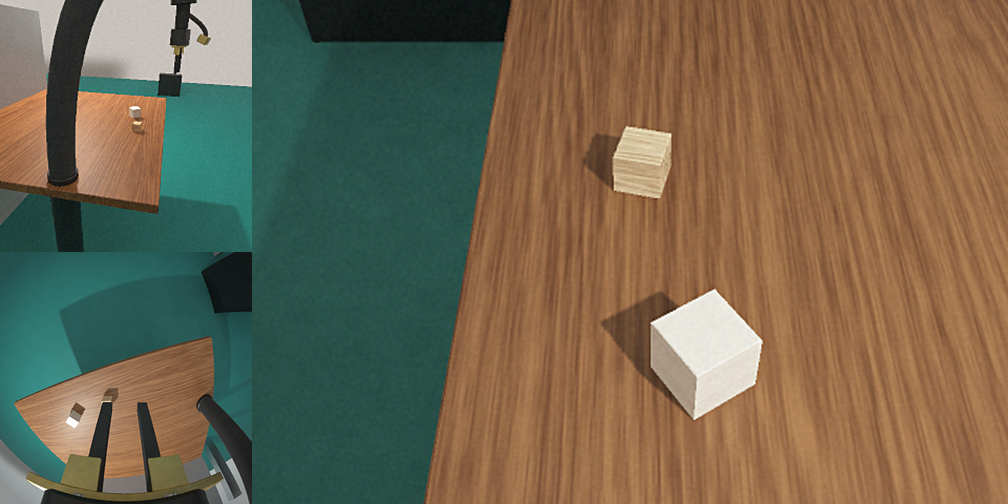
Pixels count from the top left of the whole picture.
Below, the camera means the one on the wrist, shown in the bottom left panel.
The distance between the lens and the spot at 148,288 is 81.7 cm.
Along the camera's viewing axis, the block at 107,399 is 41.1 cm out.
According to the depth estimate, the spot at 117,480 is 71.6 cm from the camera.
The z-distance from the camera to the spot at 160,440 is 53.8 cm.
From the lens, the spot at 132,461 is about 61.6 cm away.
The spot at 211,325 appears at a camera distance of 91.7 cm.
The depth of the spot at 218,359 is 105.4 cm.
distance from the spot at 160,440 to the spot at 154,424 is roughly 13.4 cm
